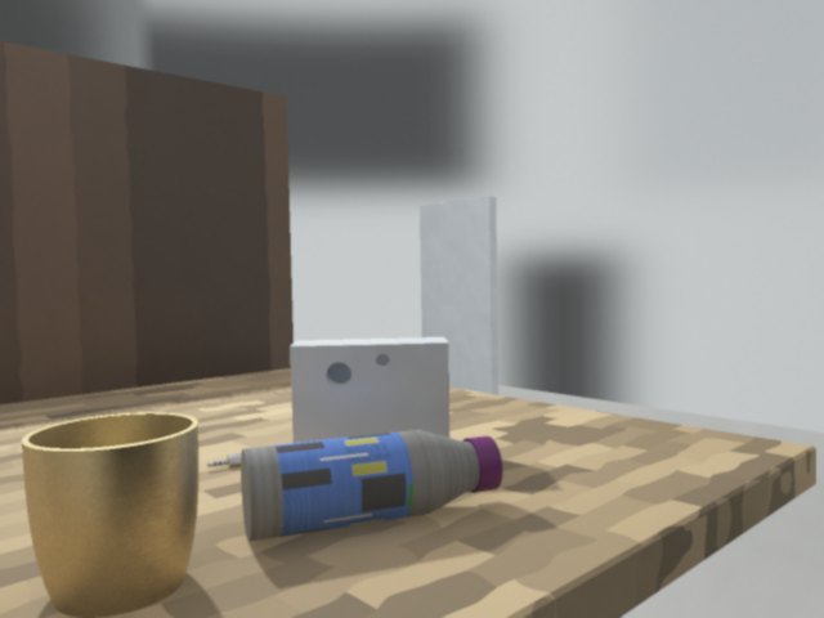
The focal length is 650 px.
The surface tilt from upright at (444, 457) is 32 deg.
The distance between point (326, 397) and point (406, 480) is 14 cm.
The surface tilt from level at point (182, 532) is 82 deg.
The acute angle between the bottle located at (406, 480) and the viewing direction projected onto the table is 70 deg.
